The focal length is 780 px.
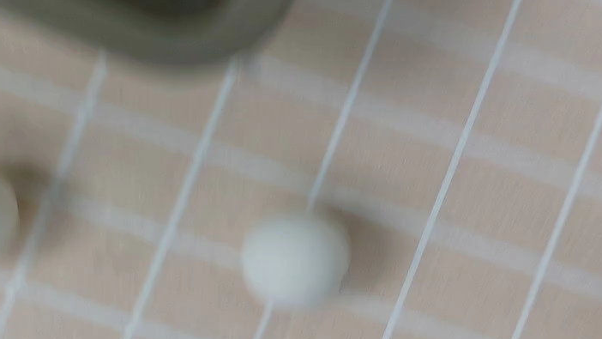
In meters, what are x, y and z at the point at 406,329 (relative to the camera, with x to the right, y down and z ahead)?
(0.041, 0.062, 0.298)

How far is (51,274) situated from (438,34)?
0.568 feet

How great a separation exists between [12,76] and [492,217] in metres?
0.190

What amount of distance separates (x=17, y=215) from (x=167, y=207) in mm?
54

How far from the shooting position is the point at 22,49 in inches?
11.51

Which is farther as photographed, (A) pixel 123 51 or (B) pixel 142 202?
(B) pixel 142 202

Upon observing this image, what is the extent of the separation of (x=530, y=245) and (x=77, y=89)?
7.19 inches

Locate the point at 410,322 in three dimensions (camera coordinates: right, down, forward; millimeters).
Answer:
(42, 59, 299)

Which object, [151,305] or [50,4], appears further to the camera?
[151,305]

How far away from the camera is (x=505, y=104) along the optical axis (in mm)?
302

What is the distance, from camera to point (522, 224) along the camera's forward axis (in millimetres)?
301

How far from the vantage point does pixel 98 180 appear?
29.3cm

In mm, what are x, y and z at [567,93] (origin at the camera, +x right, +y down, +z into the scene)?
(102, -29, 304)

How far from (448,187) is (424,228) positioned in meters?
0.018

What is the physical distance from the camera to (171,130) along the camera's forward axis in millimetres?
295

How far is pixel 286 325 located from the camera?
296mm

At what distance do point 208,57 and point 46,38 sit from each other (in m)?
0.113

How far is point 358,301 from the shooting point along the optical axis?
297mm

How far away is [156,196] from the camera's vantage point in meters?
0.294

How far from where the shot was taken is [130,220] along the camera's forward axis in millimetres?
293

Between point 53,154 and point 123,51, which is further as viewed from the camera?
point 53,154
